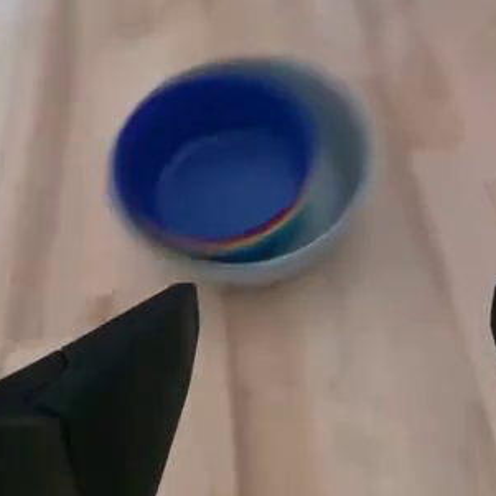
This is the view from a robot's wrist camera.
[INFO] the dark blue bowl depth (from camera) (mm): 357
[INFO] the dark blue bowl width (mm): 115
